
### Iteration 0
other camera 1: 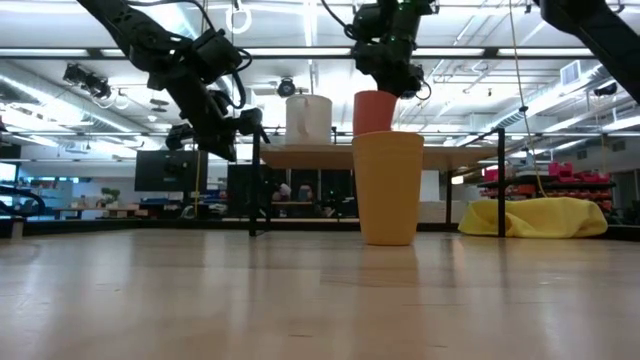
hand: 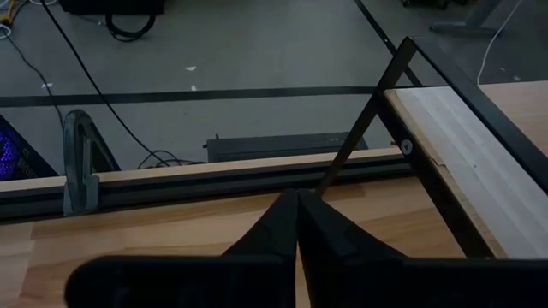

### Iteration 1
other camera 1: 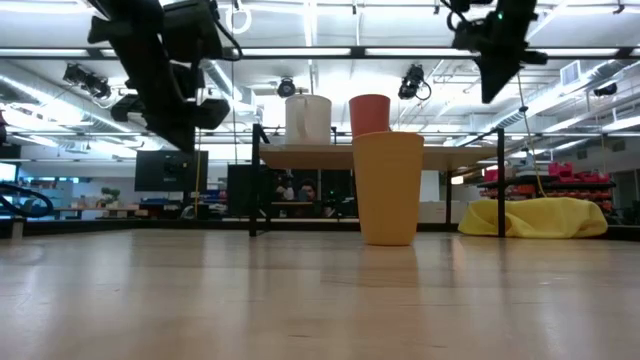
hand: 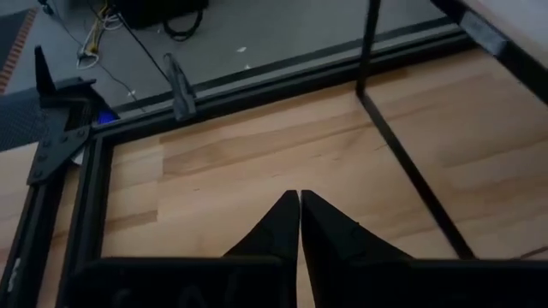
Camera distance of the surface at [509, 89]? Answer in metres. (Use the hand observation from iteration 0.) That's 0.17 metres.
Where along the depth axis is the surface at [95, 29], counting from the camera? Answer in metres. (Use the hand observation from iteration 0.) Roughly 1.83 metres from the viewpoint.
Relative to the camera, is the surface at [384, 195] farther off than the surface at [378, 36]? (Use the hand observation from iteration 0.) No
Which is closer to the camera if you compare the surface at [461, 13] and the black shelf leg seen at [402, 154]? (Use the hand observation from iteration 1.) I'd say the surface at [461, 13].
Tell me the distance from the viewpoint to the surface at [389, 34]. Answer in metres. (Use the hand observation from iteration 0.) Around 2.23 metres.
